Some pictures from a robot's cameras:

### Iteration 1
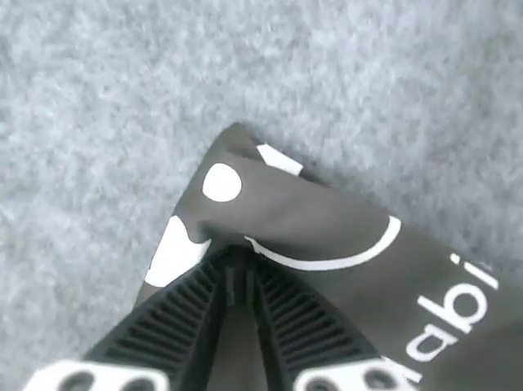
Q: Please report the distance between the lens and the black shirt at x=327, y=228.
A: roughly 11.6 cm

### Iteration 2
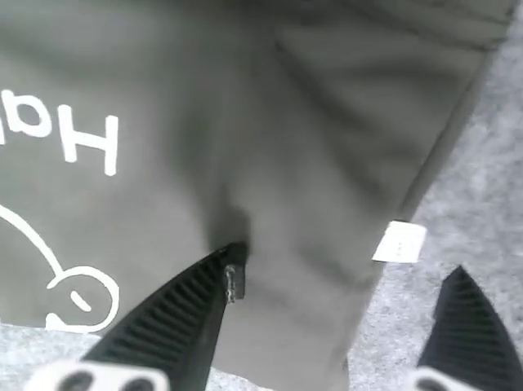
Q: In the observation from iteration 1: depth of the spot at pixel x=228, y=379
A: roughly 12.3 cm
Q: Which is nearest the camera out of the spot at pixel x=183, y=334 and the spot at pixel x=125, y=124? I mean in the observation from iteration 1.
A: the spot at pixel x=183, y=334
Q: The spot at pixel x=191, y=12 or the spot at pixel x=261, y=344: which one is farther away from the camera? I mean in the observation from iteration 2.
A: the spot at pixel x=261, y=344
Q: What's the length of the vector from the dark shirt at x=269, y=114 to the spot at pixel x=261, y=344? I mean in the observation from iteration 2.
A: roughly 11.2 cm
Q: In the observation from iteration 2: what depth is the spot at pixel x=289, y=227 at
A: roughly 14.9 cm
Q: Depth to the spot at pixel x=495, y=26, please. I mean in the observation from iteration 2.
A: roughly 11.4 cm
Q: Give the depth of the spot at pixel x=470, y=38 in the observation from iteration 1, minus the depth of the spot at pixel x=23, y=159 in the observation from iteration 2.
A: -2.3 cm
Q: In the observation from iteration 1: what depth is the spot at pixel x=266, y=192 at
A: roughly 11.4 cm
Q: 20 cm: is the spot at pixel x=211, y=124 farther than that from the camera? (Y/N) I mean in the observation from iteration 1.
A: N
